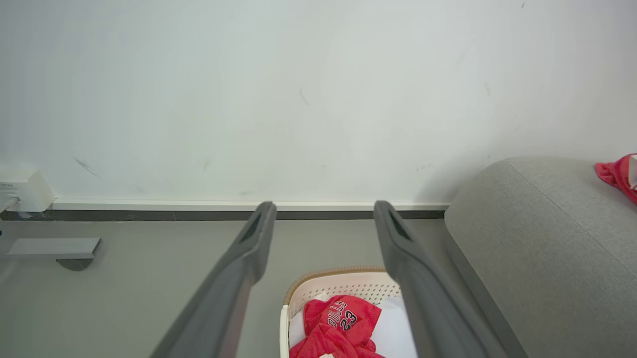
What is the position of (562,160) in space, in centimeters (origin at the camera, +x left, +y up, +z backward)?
(-55.4, 6.8, -52.5)

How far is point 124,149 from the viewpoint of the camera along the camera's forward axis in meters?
0.52

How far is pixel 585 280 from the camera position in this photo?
1.182ft

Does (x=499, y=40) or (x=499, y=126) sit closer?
(x=499, y=40)

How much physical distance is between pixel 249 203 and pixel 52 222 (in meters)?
0.50

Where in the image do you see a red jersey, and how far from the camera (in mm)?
(338, 318), 447 mm

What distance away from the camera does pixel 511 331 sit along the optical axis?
0.48 meters

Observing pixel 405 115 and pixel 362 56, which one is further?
pixel 405 115

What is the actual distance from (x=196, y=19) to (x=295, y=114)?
0.789 ft

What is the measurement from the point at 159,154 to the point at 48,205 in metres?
0.30

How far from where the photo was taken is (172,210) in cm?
63.3

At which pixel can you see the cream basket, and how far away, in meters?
[334, 280], 0.471 meters

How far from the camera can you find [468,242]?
0.59 metres

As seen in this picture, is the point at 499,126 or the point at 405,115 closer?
the point at 405,115

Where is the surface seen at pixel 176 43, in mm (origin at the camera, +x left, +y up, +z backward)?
(249, 258, -414)

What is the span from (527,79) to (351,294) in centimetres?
65.3

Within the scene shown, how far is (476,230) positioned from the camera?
0.57m

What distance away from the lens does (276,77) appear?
477 millimetres

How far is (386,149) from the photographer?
0.63 m
